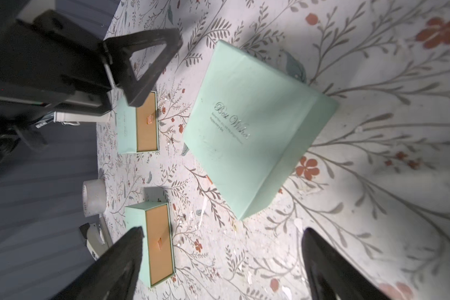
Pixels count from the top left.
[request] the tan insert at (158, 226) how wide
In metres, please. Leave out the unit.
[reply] 0.030
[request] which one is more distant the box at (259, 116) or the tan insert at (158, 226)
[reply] tan insert
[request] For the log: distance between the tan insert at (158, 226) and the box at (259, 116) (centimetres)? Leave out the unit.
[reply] 22.3
